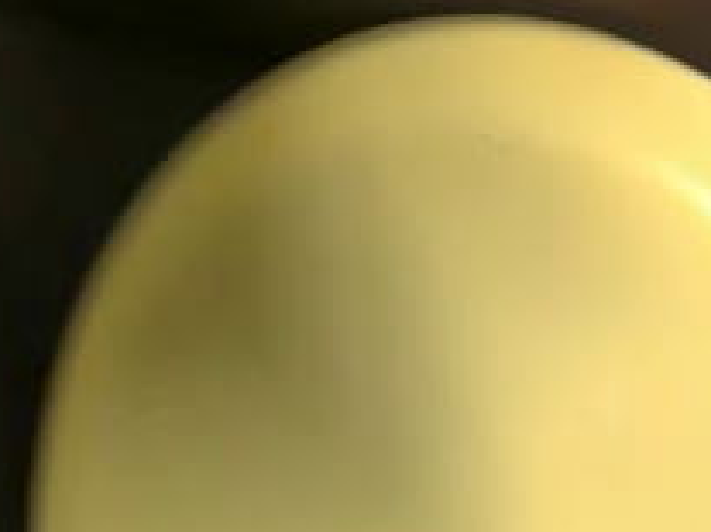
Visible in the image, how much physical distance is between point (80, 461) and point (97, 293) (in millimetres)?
27

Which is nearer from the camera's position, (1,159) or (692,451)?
(1,159)

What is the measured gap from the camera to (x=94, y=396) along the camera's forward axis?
176 millimetres

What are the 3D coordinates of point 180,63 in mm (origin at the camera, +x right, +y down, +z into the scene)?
(-33, -37, 207)

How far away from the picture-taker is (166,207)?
184 mm

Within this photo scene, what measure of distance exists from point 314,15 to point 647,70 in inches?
2.54

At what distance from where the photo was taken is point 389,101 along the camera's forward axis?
21.9cm

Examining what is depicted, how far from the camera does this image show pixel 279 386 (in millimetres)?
196

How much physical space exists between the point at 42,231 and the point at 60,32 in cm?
3.8

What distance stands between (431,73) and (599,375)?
6.6 centimetres

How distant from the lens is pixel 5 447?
173 mm

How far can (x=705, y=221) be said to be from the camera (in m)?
0.246

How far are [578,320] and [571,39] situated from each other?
0.053m

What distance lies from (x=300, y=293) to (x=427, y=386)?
0.094 ft

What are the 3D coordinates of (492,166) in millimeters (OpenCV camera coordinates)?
(25, -19, 228)

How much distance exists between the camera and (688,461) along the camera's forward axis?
0.227m

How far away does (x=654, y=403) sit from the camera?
8.97 inches

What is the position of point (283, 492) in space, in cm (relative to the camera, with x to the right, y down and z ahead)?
(-1.3, 3.9, 19.1)

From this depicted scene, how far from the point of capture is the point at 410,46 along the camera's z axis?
0.216 metres
